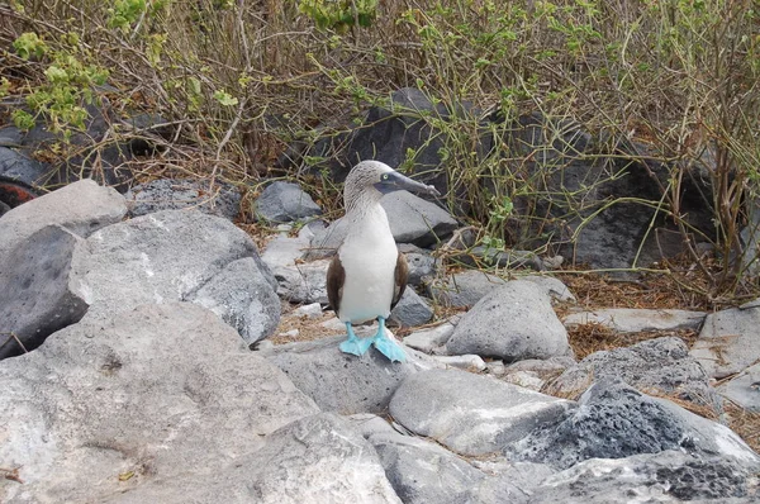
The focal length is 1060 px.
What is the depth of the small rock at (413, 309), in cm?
559.4
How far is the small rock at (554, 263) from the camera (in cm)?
676.2
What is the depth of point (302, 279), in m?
5.957
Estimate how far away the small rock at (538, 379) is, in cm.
479.3
